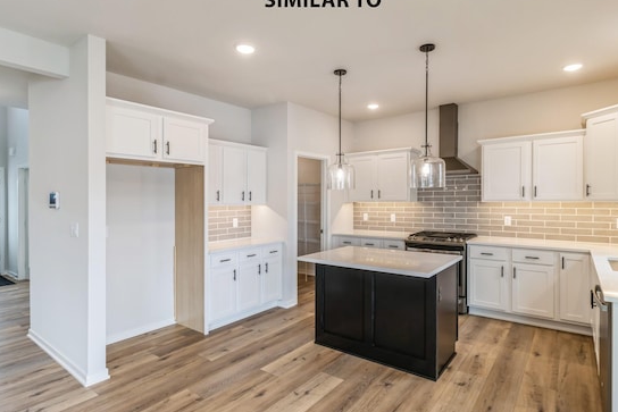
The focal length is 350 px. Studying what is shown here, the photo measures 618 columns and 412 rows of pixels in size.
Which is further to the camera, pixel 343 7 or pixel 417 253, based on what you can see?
pixel 417 253

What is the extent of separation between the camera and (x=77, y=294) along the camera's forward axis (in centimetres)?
294

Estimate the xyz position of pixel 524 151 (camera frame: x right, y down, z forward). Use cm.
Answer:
(254, -64, 403)

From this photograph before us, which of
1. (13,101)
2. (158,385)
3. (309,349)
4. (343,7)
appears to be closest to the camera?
(343,7)

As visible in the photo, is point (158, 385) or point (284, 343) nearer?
point (158, 385)

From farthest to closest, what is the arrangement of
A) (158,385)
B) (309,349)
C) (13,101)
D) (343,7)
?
(13,101), (309,349), (158,385), (343,7)

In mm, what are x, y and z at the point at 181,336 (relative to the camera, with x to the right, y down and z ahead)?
(-1340, 1377, 3761)

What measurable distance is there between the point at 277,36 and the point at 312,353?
2768mm

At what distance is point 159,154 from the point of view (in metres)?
3.34

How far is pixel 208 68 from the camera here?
3.49 meters

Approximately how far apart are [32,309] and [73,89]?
231cm

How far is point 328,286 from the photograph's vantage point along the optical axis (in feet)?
11.0

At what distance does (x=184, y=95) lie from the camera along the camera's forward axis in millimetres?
4280

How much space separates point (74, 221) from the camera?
296cm

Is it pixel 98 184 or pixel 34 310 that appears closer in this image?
pixel 98 184

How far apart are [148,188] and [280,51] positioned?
2.05 meters

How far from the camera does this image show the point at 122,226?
145 inches

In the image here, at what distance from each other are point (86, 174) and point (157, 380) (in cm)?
171

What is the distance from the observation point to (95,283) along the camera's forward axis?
2.84m

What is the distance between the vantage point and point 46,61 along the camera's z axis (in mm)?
2912

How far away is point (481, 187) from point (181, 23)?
153 inches

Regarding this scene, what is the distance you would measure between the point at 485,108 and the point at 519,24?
7.29 ft

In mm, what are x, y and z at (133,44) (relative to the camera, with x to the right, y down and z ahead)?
(-1444, -1332, 2972)
